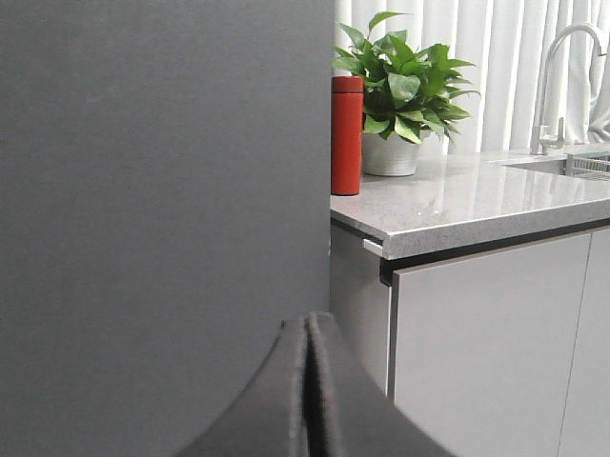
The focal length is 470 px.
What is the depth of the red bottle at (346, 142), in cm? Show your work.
Actual span ≈ 21.9 cm
Endpoints: (346, 194), (348, 76)
Span in pixels = √((348 - 346)² + (194 - 76)²) = 118 px
Distance = focal length × actual span / span in pixels = 470 × 21.9 / 118 = 87.2 cm
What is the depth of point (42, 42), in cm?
40.9
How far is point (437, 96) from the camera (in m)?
1.08
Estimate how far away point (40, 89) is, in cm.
41.7
